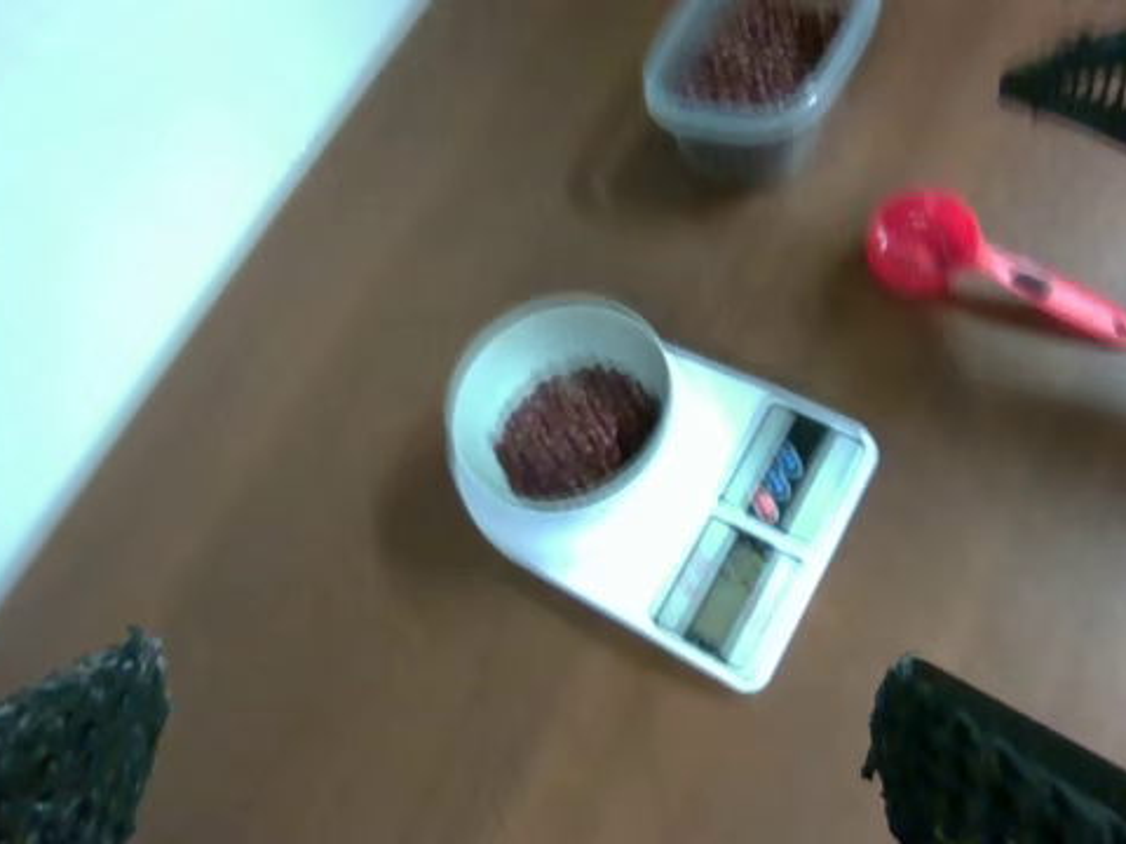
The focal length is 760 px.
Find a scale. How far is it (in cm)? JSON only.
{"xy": [695, 559], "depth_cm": 40.4}
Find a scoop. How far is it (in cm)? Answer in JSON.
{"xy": [930, 244], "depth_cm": 44.1}
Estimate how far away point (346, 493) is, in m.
0.519
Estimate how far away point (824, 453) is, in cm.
41.1
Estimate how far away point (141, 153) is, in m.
0.557
